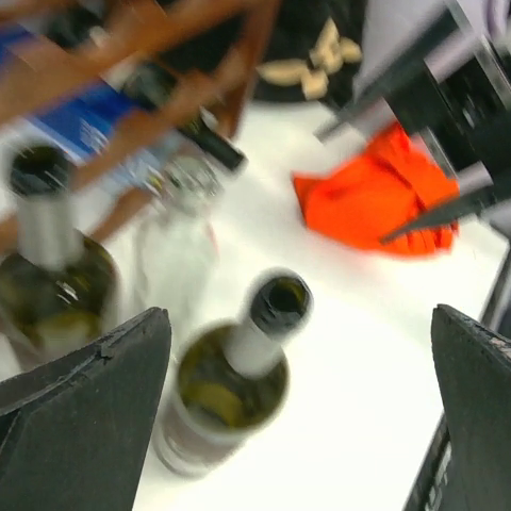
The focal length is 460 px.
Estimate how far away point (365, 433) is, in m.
0.50
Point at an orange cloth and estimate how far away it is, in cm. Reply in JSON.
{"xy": [386, 185], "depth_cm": 61.7}
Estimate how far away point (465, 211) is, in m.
0.33
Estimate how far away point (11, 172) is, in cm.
20.0
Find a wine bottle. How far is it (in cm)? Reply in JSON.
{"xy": [227, 398], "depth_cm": 27.2}
